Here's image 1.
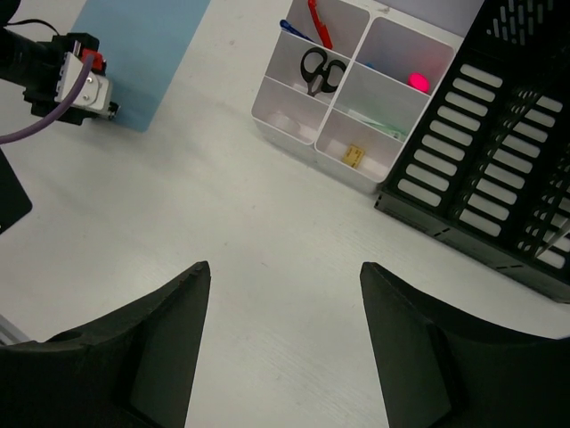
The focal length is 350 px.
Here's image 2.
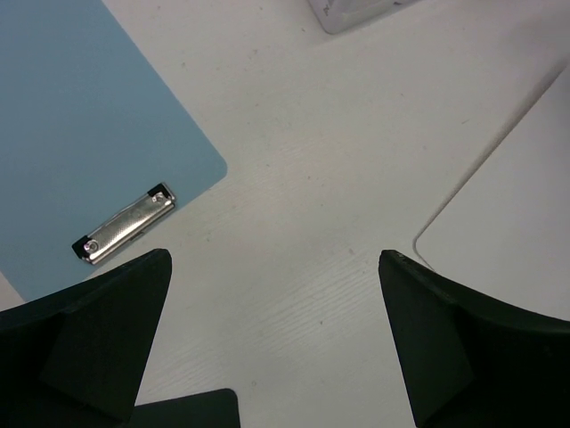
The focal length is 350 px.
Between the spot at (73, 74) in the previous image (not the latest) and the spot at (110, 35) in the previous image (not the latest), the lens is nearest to the spot at (73, 74) in the previous image (not the latest).
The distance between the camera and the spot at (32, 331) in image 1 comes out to 50.3 centimetres.
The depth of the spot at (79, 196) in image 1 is 53.3 centimetres.
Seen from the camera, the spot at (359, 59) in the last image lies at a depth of 38.2 centimetres.
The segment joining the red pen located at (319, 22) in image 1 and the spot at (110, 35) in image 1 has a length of 38.5 centimetres.
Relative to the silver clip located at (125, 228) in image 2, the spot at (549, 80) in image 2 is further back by 10.3 centimetres.
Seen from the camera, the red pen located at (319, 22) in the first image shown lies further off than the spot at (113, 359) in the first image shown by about 34.2 centimetres.
